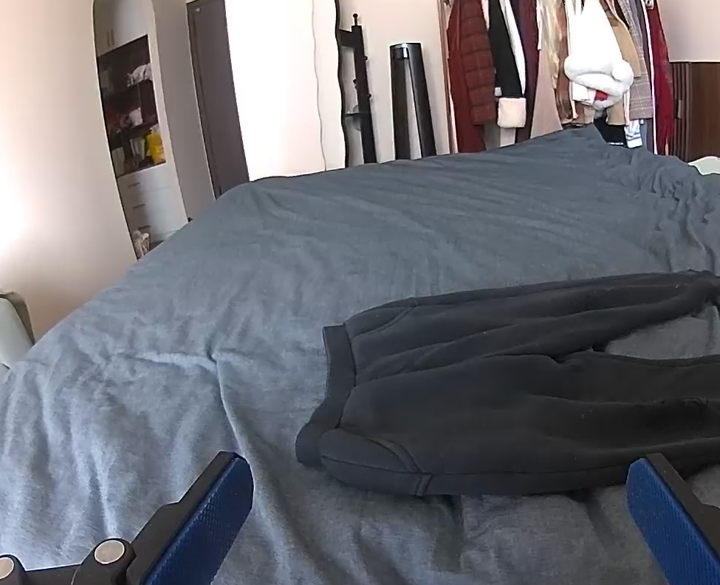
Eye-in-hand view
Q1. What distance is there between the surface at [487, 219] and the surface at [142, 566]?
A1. It comes to 95.0 centimeters.

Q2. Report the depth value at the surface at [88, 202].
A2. I'd say 240.0 centimeters.

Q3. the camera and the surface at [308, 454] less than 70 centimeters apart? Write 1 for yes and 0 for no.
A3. 1

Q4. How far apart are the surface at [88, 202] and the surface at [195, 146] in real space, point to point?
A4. I'd say 146.7 centimeters.

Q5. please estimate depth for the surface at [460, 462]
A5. Roughly 30.7 centimeters.

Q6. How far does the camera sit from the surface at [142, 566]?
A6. The depth is 6.5 centimeters.

